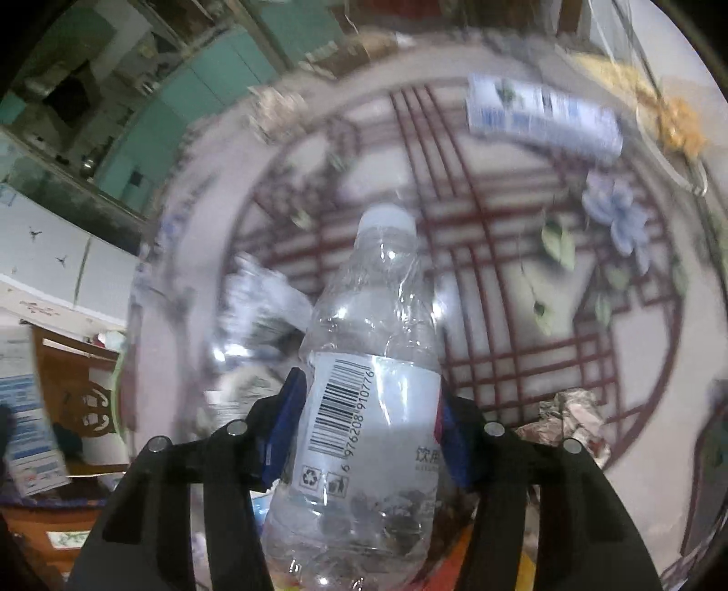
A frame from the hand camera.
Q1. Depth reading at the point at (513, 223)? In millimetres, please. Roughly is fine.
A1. 181 mm

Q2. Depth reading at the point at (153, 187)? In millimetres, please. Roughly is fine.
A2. 1541 mm

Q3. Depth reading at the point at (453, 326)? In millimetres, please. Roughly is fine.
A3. 178 mm

